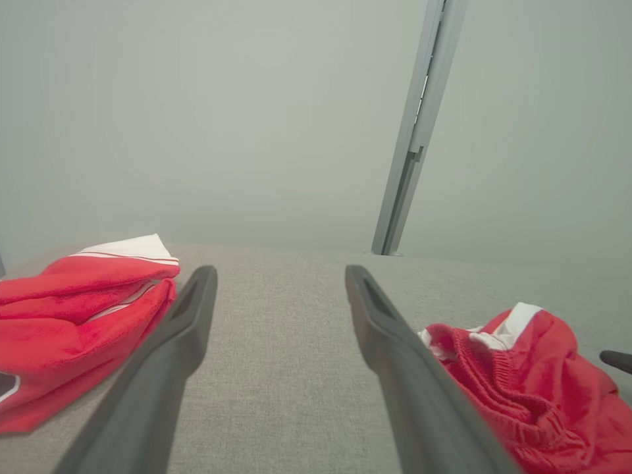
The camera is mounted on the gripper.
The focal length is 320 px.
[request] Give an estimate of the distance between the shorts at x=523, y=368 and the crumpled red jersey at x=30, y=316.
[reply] 35.2 cm.
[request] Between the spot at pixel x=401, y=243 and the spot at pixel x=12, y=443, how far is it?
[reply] 75.8 cm.
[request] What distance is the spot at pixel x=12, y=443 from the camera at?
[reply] 16.6 cm.
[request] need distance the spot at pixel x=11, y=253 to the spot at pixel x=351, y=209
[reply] 82.3 cm.
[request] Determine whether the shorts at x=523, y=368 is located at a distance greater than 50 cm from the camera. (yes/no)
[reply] No.
